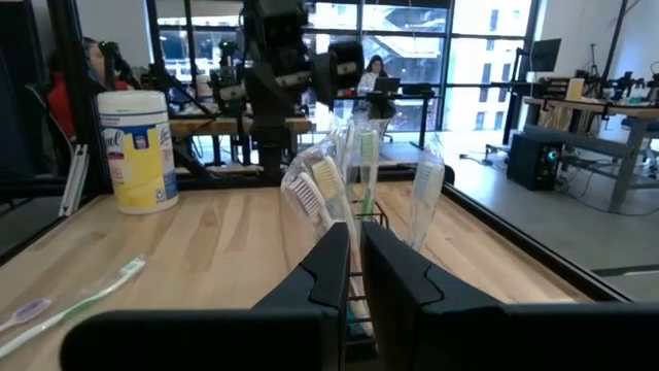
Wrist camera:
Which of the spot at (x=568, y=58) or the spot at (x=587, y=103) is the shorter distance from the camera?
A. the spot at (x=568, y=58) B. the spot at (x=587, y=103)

B.

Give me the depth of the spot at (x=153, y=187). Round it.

2 ft

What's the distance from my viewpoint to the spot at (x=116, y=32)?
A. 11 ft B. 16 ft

A.

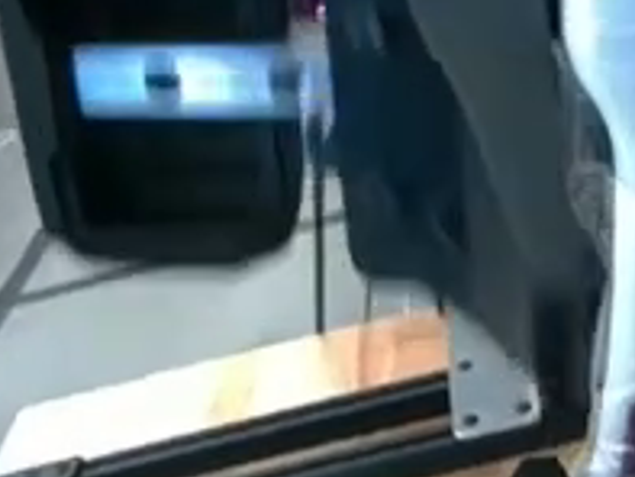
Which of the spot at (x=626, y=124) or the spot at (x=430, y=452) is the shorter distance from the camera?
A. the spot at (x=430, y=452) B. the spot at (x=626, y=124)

B.

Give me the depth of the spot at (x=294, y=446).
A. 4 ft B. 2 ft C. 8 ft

B.

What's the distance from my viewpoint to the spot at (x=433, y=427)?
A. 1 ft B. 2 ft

B.

